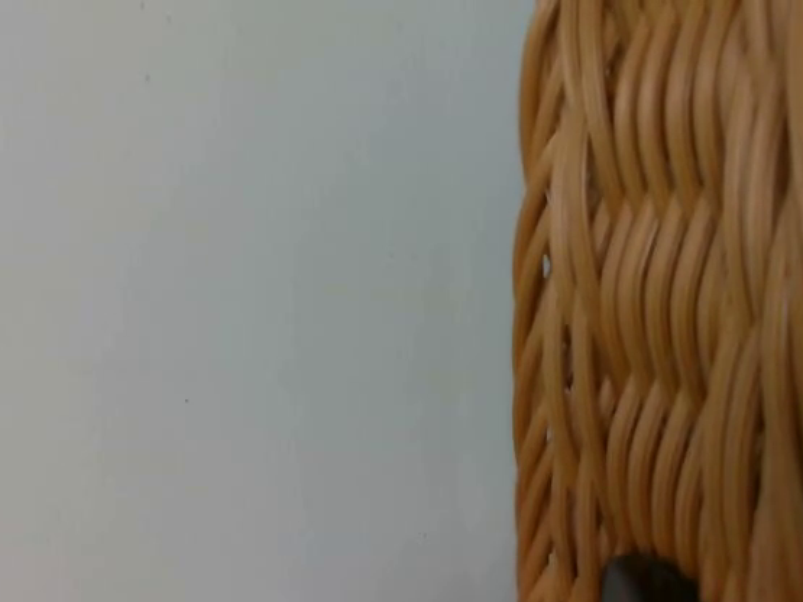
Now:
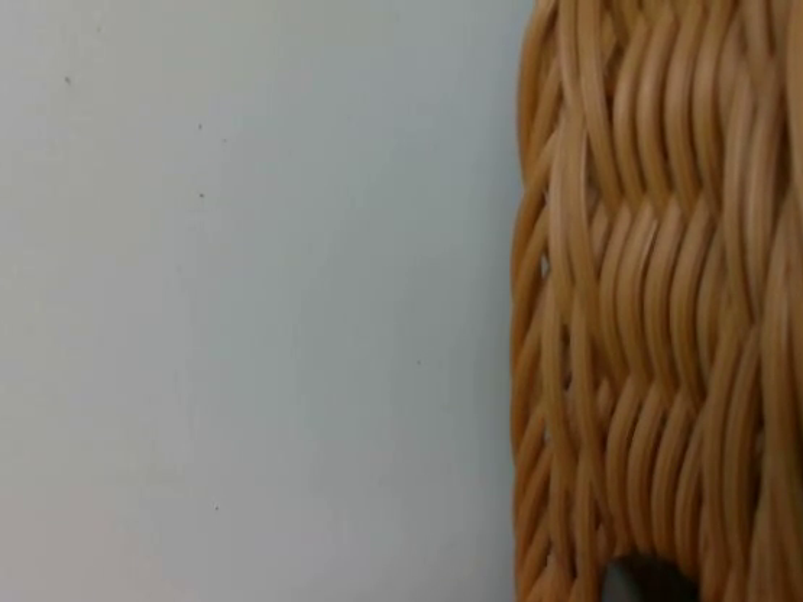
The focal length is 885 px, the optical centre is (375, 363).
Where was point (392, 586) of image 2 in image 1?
[366, 493]
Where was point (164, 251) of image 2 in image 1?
[107, 160]
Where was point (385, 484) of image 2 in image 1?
[354, 393]
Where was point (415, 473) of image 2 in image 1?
[385, 383]
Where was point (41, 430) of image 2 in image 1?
out of view
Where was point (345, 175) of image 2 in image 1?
[293, 82]
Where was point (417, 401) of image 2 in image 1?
[383, 310]
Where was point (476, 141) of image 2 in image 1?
[434, 43]
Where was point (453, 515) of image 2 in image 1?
[428, 425]
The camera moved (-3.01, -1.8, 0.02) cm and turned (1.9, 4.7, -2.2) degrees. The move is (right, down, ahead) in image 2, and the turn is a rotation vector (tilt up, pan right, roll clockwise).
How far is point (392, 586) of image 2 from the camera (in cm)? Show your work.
Same point in image 1: (366, 493)
Lens distortion: small
With the camera's turn undone = (366, 493) rotated by (-1.9, -4.7, 2.2) degrees = (287, 522)
Shift in x = 287 - 392 = -105 px
Pixels from centre = 287 - 375 = -88 px
Depth = (focal length × move right - pixels from centre × move ahead) / shift = (885 × (-3.01) - (-88) × 0.02) / (-105) = (-2663.85 - (-1.76)) / (-105) = -2662.09 / (-105) = 25.4 cm
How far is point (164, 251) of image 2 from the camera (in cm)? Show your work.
Same point in image 1: (107, 160)
Lens distortion: small
With the camera's turn undone = (107, 160) rotated by (-1.9, -4.7, 2.2) degrees = (36, 174)
Shift in x = 36 - 164 = -128 px
Pixels from centre = 36 - 375 = -339 px
Depth = (focal length × move right - pixels from centre × move ahead) / shift = (885 × (-3.01) - (-339) × 0.02) / (-128) = (-2663.85 - (-6.78)) / (-128) = -2657.07 / (-128) = 20.8 cm
